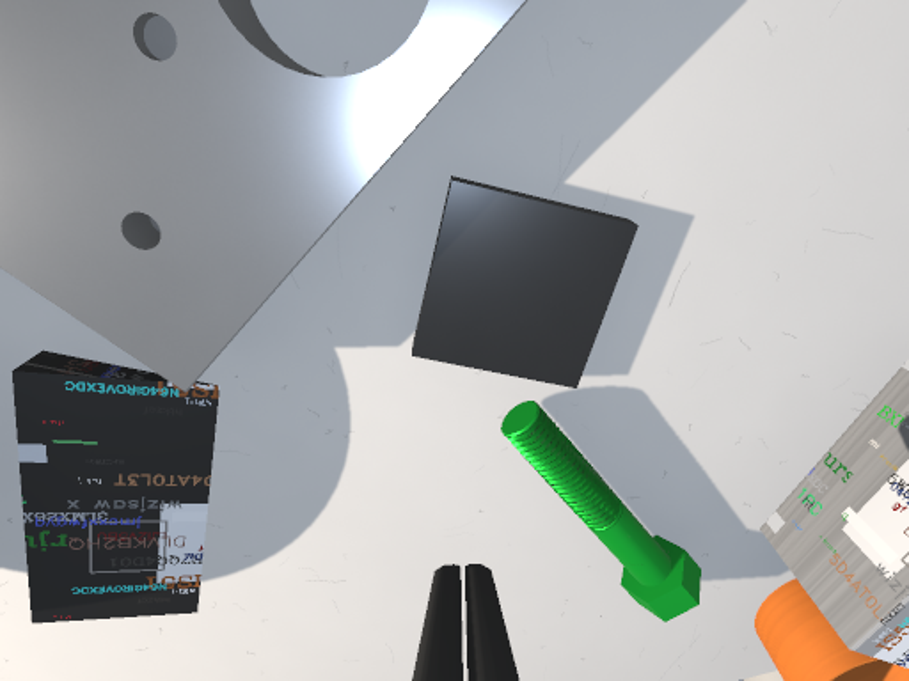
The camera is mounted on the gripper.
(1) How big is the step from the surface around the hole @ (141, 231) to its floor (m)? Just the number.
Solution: 0.015
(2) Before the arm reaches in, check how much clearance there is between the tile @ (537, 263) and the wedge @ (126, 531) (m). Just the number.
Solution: 0.068
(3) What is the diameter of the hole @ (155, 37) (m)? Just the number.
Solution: 0.009
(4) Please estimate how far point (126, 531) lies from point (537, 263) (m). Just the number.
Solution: 0.179
